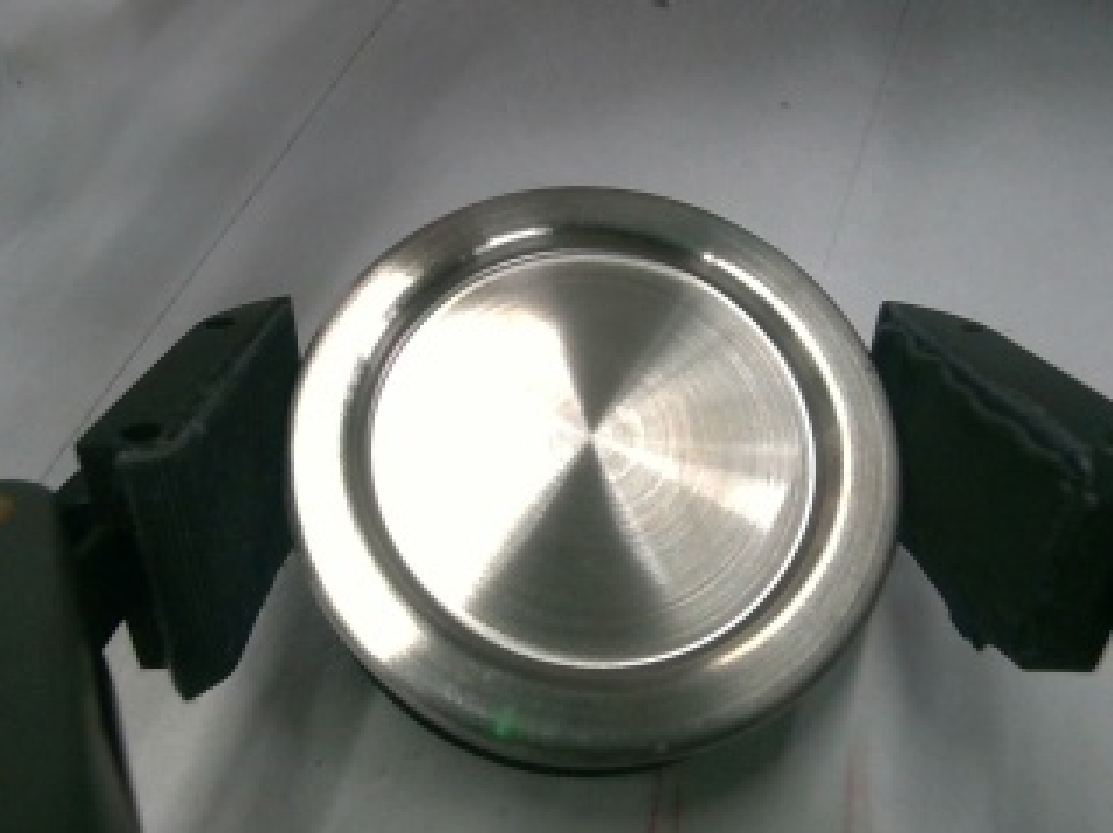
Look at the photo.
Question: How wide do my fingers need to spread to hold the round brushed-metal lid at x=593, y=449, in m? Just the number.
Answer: 0.068

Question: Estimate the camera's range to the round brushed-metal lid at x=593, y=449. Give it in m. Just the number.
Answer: 0.090

